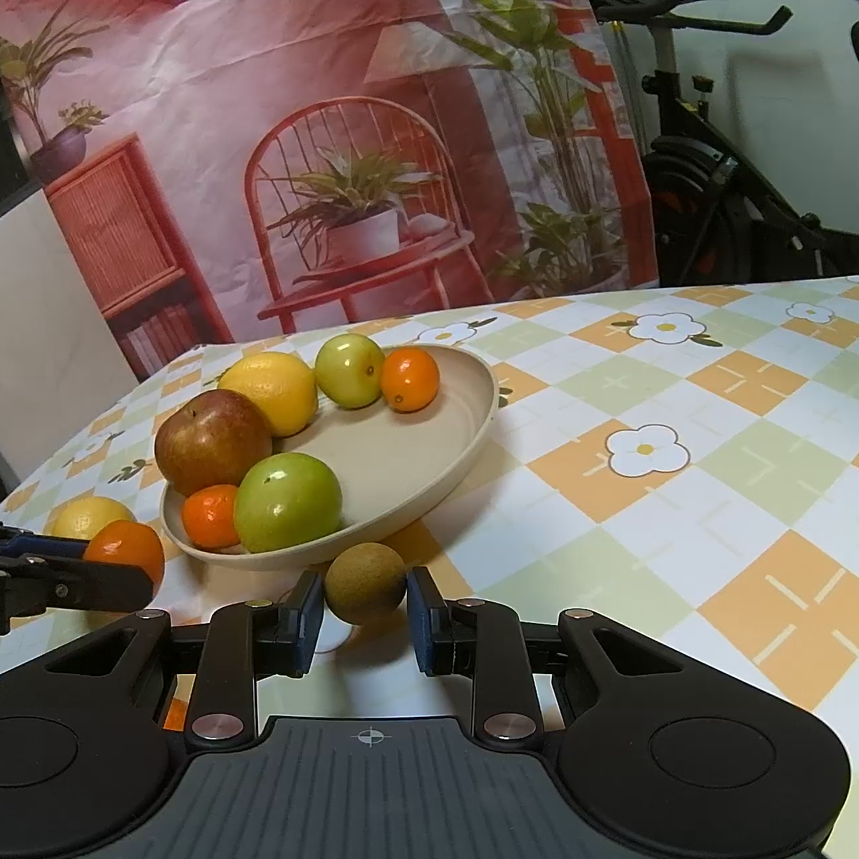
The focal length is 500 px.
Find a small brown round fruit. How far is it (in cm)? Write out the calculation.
Location: (366, 584)
Edge pixels: (356, 624), (374, 542)
Size in pixels = sqrt((374 - 356)^2 + (624 - 542)^2) = 84 px
Actual size: about 2.6 cm
Distance = focal length * actual size / size in pixels = 500 * 2.6 / 84 = 15.5 cm
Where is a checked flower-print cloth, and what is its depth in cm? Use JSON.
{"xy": [720, 465], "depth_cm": 17.2}
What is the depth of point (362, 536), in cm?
18.9
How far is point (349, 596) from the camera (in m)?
0.14
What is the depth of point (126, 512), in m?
0.25
